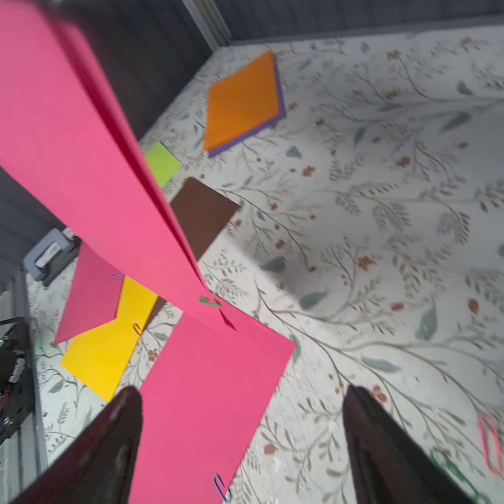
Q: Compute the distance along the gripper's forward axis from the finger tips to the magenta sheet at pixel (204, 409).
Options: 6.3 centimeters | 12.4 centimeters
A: 12.4 centimeters
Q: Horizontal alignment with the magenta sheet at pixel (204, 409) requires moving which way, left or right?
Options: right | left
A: left
